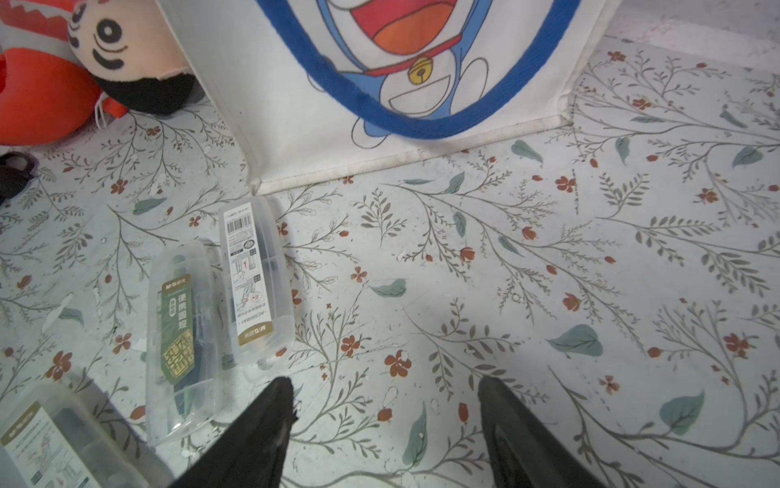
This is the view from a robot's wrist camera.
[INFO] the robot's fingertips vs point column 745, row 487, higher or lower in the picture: Higher
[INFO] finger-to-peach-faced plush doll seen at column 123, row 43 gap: 38.2cm
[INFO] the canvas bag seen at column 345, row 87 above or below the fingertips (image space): Above
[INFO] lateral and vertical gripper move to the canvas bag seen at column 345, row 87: Left 3.0cm; up 9.1cm
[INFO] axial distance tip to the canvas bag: 15.0cm
